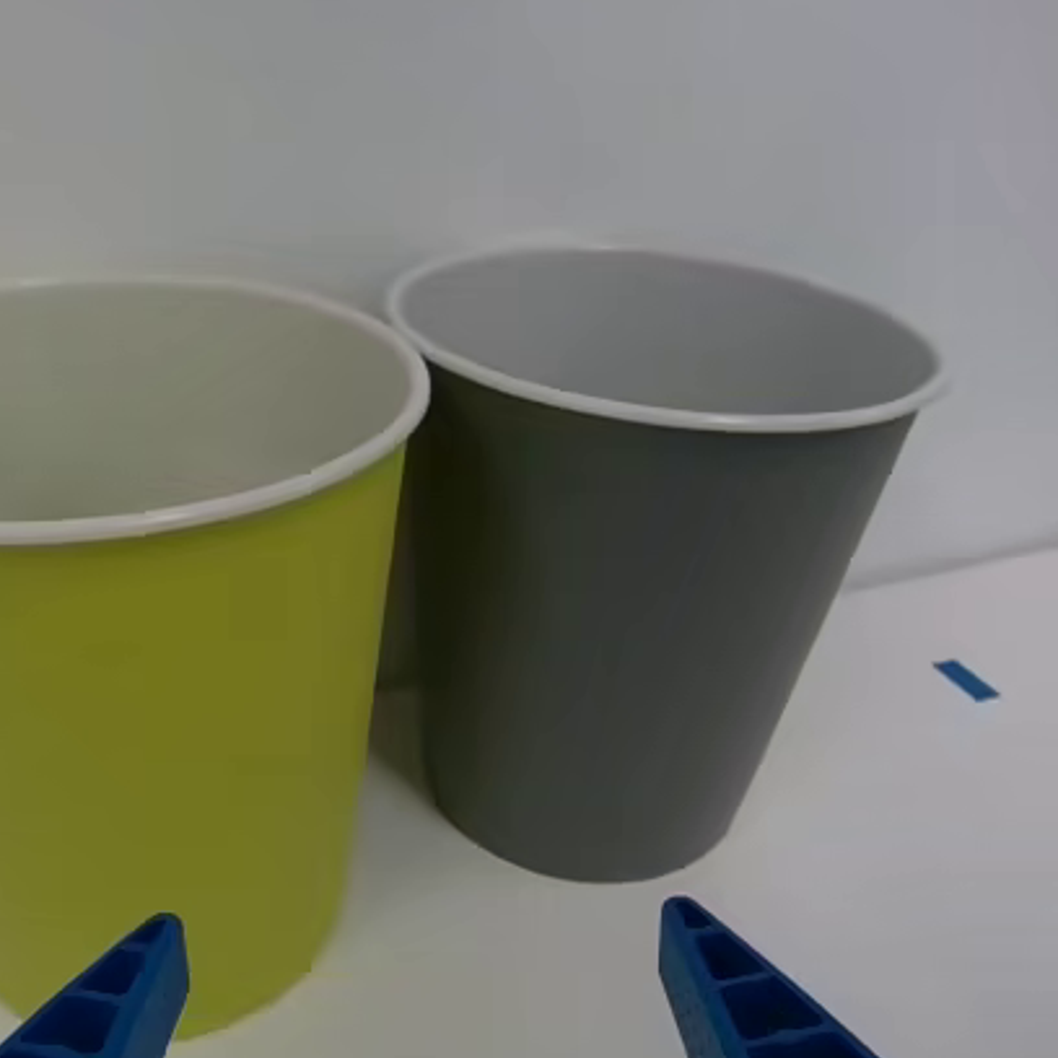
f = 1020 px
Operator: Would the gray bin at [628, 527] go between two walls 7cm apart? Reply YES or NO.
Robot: NO
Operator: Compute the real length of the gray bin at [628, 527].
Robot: 27.3cm
